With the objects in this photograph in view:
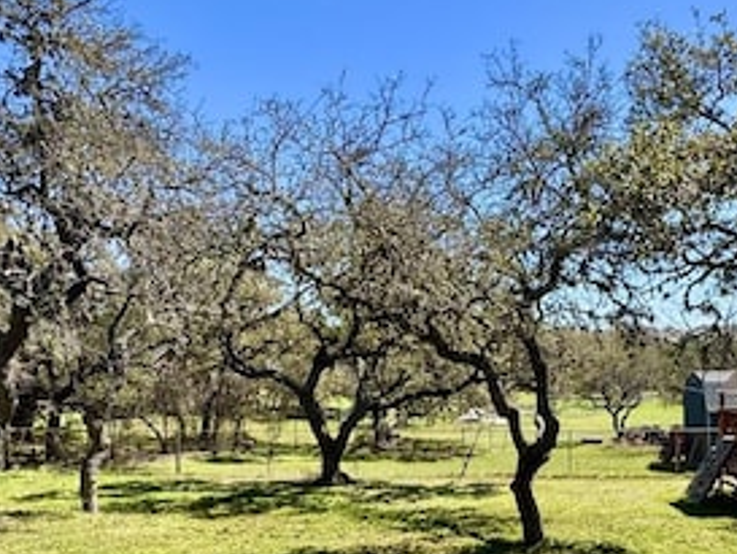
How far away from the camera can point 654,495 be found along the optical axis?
13201mm

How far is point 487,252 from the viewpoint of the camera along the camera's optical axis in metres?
8.70

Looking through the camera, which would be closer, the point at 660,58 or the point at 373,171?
the point at 660,58

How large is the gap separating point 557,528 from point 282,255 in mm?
5414

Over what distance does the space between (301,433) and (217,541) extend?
1069 inches

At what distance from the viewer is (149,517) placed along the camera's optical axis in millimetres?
11836

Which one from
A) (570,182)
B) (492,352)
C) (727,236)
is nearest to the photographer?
(727,236)

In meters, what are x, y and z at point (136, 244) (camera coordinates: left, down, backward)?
(2.84, -0.32, -9.75)

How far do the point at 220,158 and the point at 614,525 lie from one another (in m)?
7.46

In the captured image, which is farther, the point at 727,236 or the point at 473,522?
the point at 473,522

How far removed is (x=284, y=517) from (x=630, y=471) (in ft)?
34.3

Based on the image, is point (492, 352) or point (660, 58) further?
point (492, 352)

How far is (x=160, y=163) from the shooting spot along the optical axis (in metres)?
9.75

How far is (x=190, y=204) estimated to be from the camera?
10.0 meters

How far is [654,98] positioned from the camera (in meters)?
7.88

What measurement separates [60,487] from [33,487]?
0.57 m

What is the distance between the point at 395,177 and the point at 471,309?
1758 mm

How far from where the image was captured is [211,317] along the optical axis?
11824 millimetres

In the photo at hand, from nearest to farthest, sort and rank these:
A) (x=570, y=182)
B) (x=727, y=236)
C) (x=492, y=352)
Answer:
1. (x=727, y=236)
2. (x=570, y=182)
3. (x=492, y=352)

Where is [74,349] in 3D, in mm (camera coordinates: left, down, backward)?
(3607, 972, -9589)

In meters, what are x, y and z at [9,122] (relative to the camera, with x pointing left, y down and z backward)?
(4.02, -1.64, -9.25)

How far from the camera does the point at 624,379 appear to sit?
102ft

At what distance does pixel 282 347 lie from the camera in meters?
17.1
